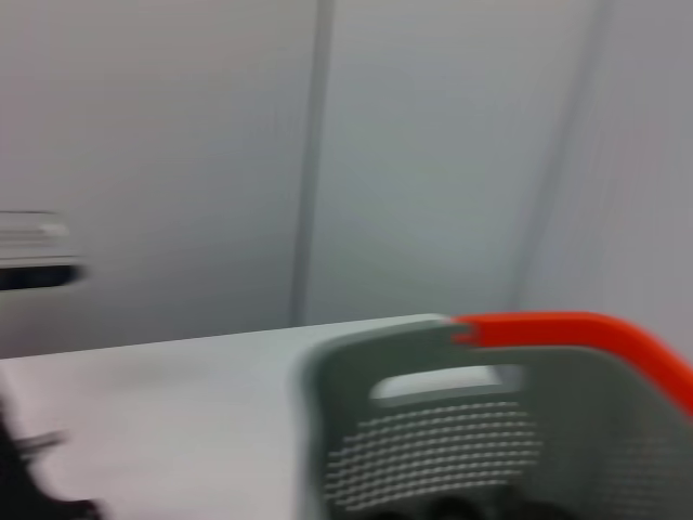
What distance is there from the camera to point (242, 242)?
2.531 ft

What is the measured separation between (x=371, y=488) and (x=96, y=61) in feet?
1.531

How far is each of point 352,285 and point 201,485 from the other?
0.346 m

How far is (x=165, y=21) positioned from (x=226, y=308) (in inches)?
13.40

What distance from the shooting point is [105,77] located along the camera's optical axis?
2.109ft

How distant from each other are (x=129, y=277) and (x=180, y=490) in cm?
30.1

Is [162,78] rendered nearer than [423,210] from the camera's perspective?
Yes

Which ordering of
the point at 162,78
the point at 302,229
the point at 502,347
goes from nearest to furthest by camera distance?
the point at 502,347 → the point at 162,78 → the point at 302,229

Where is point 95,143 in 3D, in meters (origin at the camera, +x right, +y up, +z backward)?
(-0.261, 0.123, -0.673)

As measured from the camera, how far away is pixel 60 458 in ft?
1.818

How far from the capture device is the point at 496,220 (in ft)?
2.666

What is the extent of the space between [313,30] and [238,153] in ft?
0.495

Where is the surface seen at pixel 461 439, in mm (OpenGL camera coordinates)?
(84, -136, -510)

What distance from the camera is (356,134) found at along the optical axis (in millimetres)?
725

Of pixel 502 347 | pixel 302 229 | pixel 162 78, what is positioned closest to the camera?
pixel 502 347

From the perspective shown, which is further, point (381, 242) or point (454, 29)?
point (381, 242)

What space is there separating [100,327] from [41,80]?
29.1 centimetres

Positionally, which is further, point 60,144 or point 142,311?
point 142,311

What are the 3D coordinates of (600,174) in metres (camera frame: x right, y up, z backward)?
(0.261, 0.094, -0.699)

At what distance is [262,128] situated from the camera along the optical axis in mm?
706

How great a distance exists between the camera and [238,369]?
2.216 feet

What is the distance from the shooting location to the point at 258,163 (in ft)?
2.380

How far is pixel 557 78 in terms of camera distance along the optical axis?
725 mm
